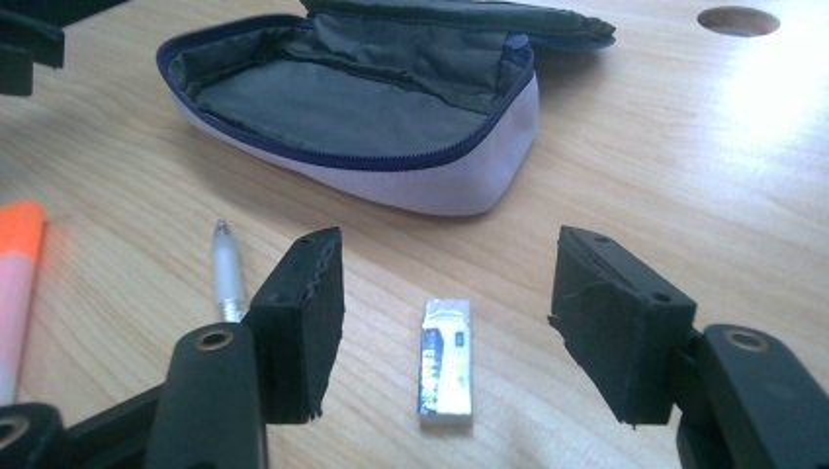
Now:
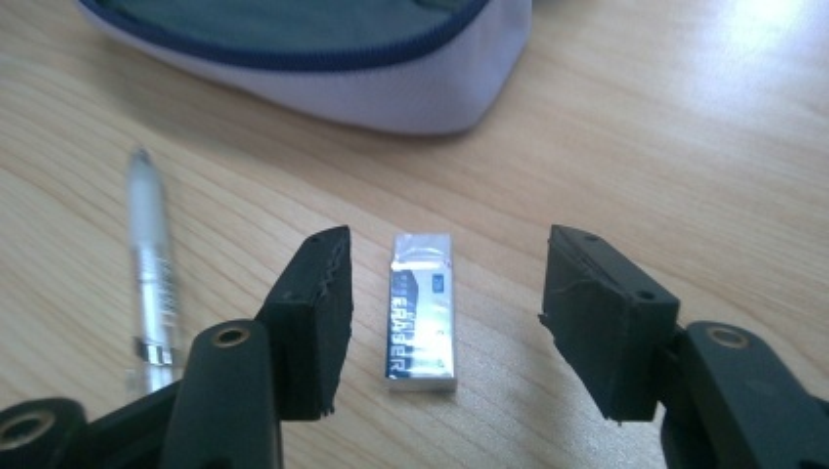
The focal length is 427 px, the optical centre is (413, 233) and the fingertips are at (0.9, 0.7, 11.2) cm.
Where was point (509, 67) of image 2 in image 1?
[519, 161]
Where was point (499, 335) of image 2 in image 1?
[508, 382]
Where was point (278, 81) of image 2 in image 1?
[334, 172]
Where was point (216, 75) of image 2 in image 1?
[281, 162]
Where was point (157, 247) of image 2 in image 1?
[236, 302]
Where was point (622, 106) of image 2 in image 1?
[615, 194]
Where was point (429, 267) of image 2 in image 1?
[452, 326]
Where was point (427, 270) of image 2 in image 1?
[451, 328]
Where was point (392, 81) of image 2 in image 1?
[425, 177]
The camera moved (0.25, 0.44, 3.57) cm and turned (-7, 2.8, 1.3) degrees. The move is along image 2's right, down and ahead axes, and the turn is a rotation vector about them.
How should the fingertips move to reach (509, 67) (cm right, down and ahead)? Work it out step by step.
Match in image 1: (519, 161)
Lens distortion: small
Without the rotation = (519, 161) rotated by (7, -2.8, -1.3) degrees = (498, 105)
Shift in y = 105 - 67 = 38 px
Pixels from centre = 105 - 233 = -128 px
Depth = (focal length × move down - pixels from centre × move ahead) / shift = (427 × 0.44 - (-128) × 3.57) / 38 = (187.88 - (-456.96)) / 38 = 644.84 / 38 = 17.0 cm
Right of the camera = (x - centre x) × depth / focal length = (509 - 413) × 17.0 / 427 = 3.8 cm
Down from the camera = (y - centre y) × depth / focal length = (67 - 233) × 17.0 / 427 = -6.6 cm
Offset = (right, down, depth) - fingertips = (3.8, -6.6, 17.0) - (0.9, 0.7, 11.2) = (2.9, -7.3, 5.8) cm
Between the fingers? no
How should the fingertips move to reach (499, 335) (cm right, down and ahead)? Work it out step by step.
Match in image 1: (508, 382)
Lens distortion: small
Without the rotation = (508, 382) rotated by (7, -2.8, -1.3) degrees = (486, 323)
Shift in x = 486 - 499 = -13 px
Pixels from centre = 486 - 413 = 73 px
Depth = (focal length × move right - pixels from centre × move ahead) / shift = (427 × 0.25 - 73 × 3.57) / (-13) = (106.75 - 260.61) / (-13) = -153.86 / (-13) = 11.8 cm
Right of the camera = (x - centre x) × depth / focal length = (499 - 413) × 11.8 / 427 = 2.4 cm
Down from the camera = (y - centre y) × depth / focal length = (335 - 233) × 11.8 / 427 = 2.8 cm
Offset = (right, down, depth) - fingertips = (2.4, 2.8, 11.8) - (0.9, 0.7, 11.2) = (1.5, 2.1, 0.6) cm
Between the fingers? no
